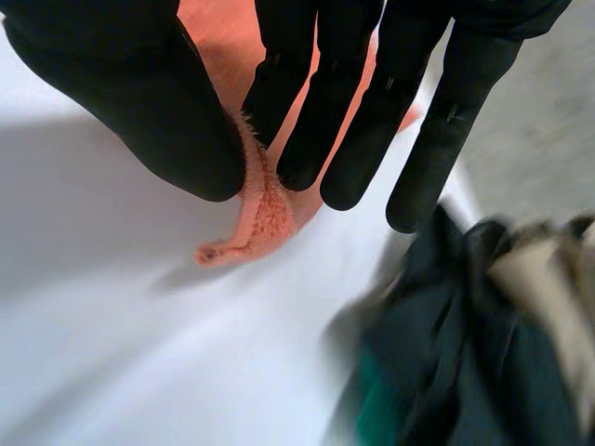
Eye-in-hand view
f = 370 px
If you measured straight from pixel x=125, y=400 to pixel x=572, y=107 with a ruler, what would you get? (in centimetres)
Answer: ~59 centimetres
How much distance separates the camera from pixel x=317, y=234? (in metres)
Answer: The depth is 0.26 metres.
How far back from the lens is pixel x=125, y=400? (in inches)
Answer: Somewhere near 6 inches.
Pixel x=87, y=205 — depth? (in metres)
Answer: Roughly 0.16 metres.
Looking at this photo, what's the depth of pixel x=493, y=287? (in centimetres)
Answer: Looks like 20 centimetres.
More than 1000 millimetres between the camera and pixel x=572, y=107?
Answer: No
